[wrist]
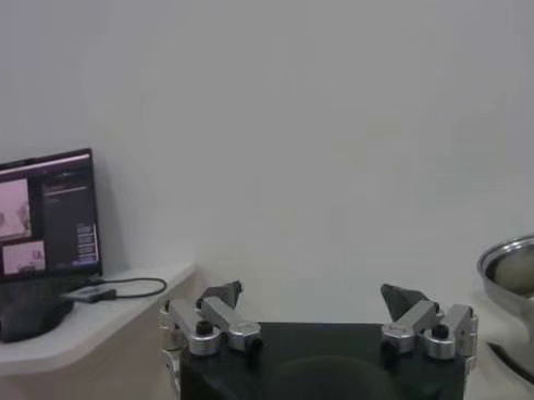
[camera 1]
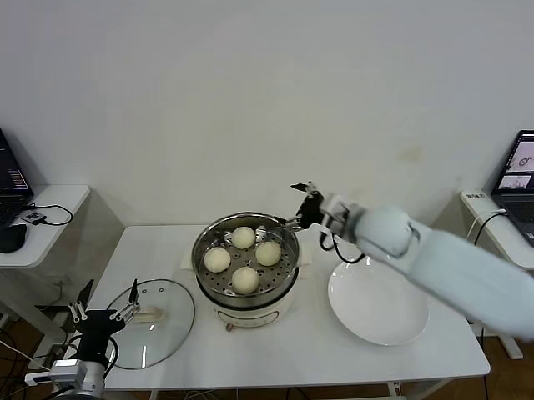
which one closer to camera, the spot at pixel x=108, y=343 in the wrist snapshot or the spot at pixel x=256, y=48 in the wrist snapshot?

the spot at pixel x=256, y=48 in the wrist snapshot

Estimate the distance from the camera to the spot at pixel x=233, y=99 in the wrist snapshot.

692 millimetres

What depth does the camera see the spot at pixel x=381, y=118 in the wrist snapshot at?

627 millimetres

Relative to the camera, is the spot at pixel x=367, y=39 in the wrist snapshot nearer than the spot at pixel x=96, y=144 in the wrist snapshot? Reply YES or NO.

YES

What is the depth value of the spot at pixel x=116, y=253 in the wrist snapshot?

776 millimetres

